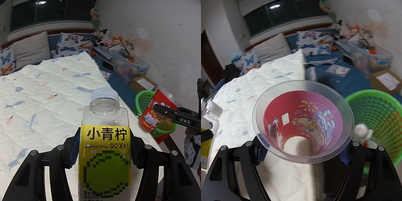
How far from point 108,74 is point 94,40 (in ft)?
2.803

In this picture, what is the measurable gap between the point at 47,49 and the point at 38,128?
1.401 meters

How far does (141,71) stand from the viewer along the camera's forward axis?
945mm

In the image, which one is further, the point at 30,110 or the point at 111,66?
the point at 111,66

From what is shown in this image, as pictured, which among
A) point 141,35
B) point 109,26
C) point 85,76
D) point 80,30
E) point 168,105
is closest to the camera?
point 168,105

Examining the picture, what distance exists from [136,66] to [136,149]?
3.068 ft

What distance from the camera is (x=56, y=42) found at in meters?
1.199

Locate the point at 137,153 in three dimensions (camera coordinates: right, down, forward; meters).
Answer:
(0.032, 0.045, 0.068)

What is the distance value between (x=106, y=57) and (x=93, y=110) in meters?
1.323

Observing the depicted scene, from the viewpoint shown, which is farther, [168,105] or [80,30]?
[80,30]

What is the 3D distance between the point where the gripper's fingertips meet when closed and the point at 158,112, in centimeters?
15.1

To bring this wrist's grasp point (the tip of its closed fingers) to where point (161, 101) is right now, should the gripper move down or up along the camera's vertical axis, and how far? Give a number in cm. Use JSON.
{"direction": "up", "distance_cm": 4.1}

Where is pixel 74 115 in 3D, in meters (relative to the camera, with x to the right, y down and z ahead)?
(-0.075, 0.043, 0.264)

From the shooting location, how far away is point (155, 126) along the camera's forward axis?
21.5 cm

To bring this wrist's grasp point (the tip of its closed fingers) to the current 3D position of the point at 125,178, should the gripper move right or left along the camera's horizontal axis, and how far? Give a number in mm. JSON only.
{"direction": "right", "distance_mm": 18}

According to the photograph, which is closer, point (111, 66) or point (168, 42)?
point (168, 42)

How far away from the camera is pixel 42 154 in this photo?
0.213 ft

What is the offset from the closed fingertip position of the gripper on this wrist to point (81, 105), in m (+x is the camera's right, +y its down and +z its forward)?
(-0.062, -0.024, 0.166)

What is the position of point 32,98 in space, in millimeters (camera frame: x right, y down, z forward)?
(-245, -12, 278)

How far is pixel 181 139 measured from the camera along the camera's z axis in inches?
28.42

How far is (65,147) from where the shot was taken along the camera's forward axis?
2.89 inches

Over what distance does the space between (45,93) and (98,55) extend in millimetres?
1375

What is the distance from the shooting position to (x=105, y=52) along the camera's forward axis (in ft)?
4.241

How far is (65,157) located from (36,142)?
19.0 cm

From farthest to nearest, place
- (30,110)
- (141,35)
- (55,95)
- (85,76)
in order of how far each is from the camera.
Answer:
(141,35), (85,76), (55,95), (30,110)

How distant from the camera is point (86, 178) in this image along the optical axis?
0.061 m

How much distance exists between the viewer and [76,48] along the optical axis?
4.238 ft
